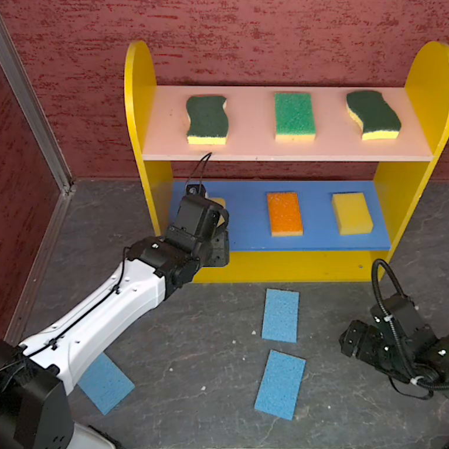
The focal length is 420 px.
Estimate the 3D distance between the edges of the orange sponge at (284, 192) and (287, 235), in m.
0.11
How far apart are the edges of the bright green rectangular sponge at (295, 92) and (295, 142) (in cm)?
11.4
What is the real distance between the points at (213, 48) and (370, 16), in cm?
34.2
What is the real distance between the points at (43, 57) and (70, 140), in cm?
24.6
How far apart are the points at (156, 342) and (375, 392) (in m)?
0.47
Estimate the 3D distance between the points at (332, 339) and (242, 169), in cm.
55.4
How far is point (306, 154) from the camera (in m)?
0.71
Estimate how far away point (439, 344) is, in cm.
61.6
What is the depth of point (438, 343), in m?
0.62
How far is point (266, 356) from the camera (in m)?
0.90
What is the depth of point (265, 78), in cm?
100.4
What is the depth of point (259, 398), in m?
0.84
